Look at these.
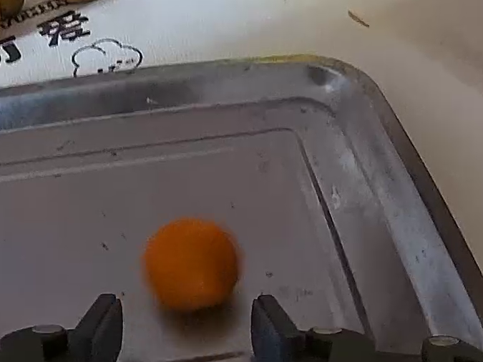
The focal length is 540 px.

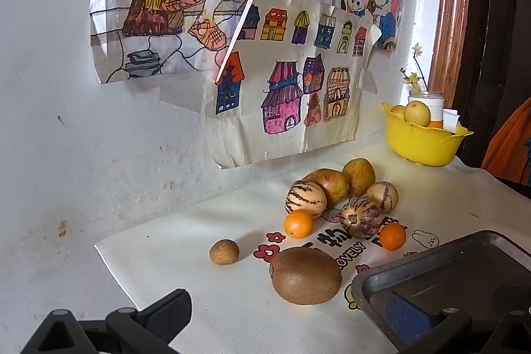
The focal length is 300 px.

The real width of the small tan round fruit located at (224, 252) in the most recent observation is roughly 3.1 centimetres.
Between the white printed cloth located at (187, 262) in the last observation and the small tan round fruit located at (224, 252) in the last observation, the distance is 4.5 centimetres.
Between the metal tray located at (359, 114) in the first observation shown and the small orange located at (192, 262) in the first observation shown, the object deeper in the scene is the metal tray.
